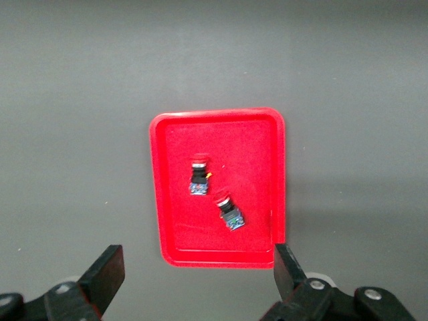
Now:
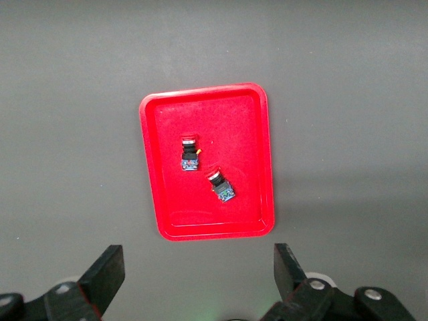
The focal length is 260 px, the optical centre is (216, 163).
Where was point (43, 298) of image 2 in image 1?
on the gripper
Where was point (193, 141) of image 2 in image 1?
[204, 164]
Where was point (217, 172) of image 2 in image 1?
[227, 199]
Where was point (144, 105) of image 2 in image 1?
[154, 124]
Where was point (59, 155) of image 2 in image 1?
[65, 169]
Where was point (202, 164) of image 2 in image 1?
[211, 189]
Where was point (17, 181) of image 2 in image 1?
[21, 192]
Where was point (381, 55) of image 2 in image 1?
[411, 85]
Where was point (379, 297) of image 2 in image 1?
on the gripper
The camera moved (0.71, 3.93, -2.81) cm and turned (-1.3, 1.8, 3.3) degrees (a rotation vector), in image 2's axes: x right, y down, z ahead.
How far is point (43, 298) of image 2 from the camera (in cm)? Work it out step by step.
Match in image 1: it moves with the camera, so can't triangulate
Depth ≈ 10.2 cm
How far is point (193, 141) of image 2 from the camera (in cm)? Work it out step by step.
Match in image 1: (204, 164)
Lens distortion: small
Corrected for the turn = (204, 164) rotated by (1.3, -1.8, -3.3) degrees = (196, 159)
Disparity in y = 159 − 141 = 18 px
Pixels from centre = 159 − 163 = -4 px
Depth = (focal length × move down − pixels from centre × move ahead) ÷ disparity = (260 × 3.93 − (-4) × (-2.81)) ÷ 18 = (1021.8 − 11.24) ÷ 18 = 1010.56 ÷ 18 = 56.1 cm
